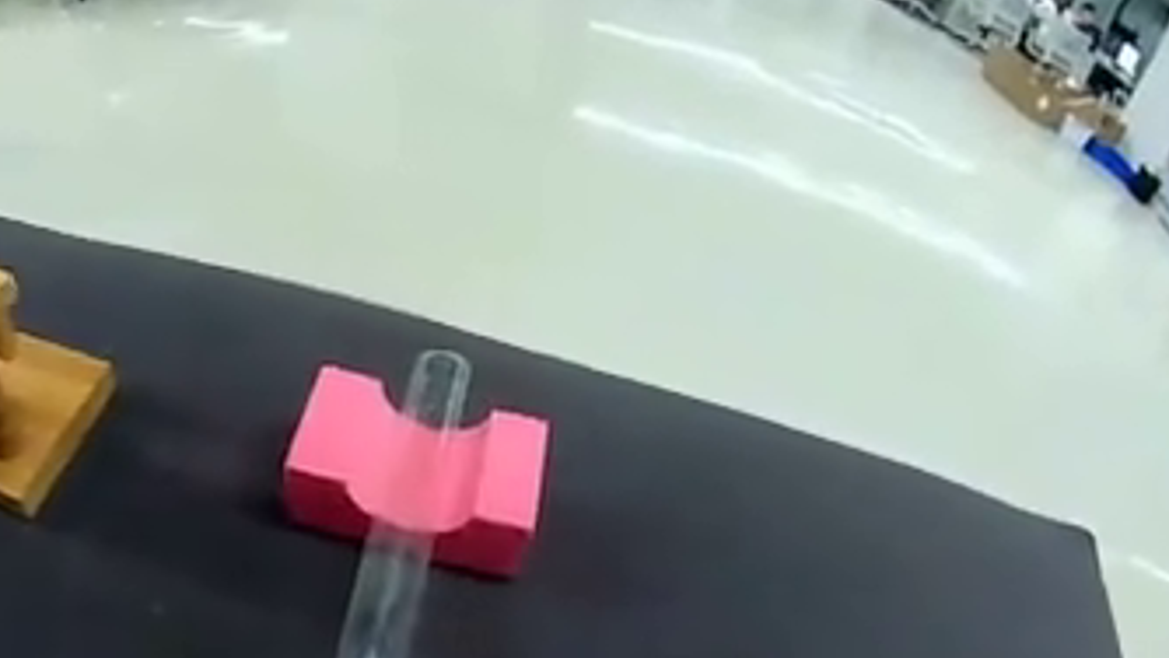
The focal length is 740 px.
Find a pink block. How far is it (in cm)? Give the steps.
Pixel: (477, 495)
Edge pixels: (295, 440), (539, 504)
Apparent size = sqrt((539 - 295)^2 + (504 - 440)^2) = 252 px
Real size ≈ 7.8 cm
Distance from the camera = focal length * real size / apparent size = 740 * 7.8 / 252 = 22.9 cm
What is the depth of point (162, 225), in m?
1.486
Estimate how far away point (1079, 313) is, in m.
2.307
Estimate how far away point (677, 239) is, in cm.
184.2
